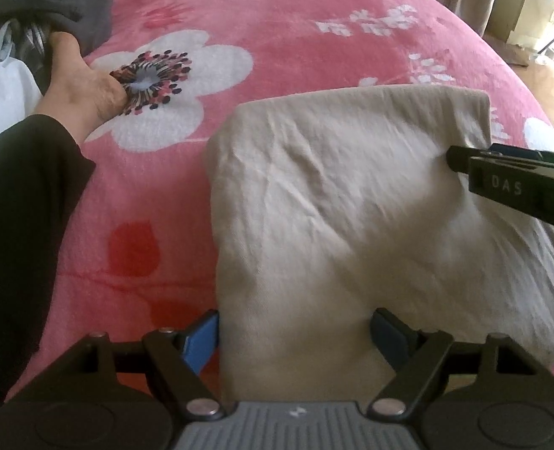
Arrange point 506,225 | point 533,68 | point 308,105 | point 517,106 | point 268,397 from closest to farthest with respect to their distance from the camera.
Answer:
point 268,397, point 506,225, point 308,105, point 517,106, point 533,68

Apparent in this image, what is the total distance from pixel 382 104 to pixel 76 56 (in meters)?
0.395

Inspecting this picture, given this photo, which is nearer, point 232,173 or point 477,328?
point 477,328

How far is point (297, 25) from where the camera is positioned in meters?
0.347

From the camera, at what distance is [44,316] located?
7.22 inches

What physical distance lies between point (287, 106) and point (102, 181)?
17.2 centimetres

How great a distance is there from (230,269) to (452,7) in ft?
5.919

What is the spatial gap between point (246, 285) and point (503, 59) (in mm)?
1831

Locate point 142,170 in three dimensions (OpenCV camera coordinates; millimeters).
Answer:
(-113, -47, 247)

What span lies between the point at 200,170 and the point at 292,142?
0.282 ft

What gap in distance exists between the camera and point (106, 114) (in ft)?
1.015

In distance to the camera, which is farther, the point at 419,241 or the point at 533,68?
the point at 533,68

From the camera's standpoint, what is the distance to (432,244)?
0.504 feet

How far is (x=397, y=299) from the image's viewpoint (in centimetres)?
14.5

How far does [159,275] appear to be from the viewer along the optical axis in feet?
0.649

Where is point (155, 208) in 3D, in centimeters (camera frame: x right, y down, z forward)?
(-9.1, -1.3, 22.5)

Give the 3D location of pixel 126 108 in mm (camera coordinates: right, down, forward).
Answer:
(-170, -132, 313)

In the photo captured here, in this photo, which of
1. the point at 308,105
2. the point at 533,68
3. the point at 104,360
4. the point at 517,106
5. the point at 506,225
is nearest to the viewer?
the point at 104,360

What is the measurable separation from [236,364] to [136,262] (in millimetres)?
112

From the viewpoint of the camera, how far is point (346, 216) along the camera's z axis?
0.164 meters

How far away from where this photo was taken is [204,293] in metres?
0.189

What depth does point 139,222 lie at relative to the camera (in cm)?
22.1

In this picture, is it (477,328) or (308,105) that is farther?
(308,105)
